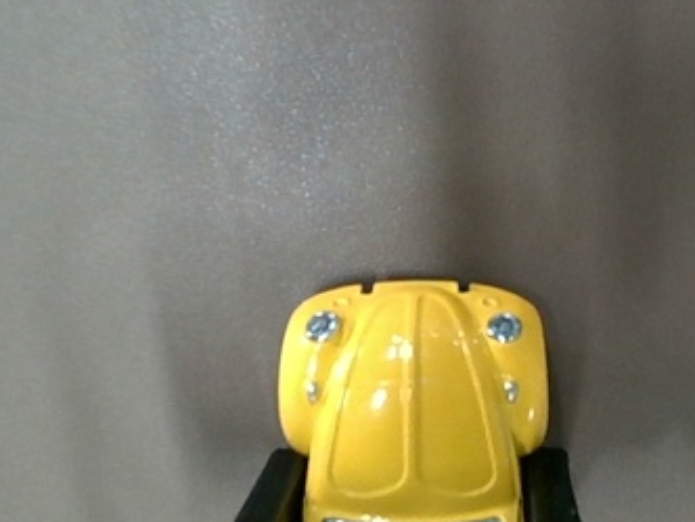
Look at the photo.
Input: Need depth of point 91,240 from the camera. Answer in a sentence.
Output: It's 6.4 inches away.
Input: Could you figure out which of point 91,70 and the yellow beetle car at 413,491 is farther away? Answer in a sentence.
Output: I think point 91,70.
Input: I want to know how far point 174,355 is from the camera. Answer in a sentence.
Output: That's 6.5 inches.
Input: Tell me the distance from the viewpoint to point 367,516. Tell me briefly.
Output: About 5.1 inches from the camera.
Input: Point 76,221 is less than 5 inches from camera, true?
Output: No
Input: What depth would a depth sensor at the camera report for point 419,386? Answer in a sentence.
Output: I'd say 5.2 inches.
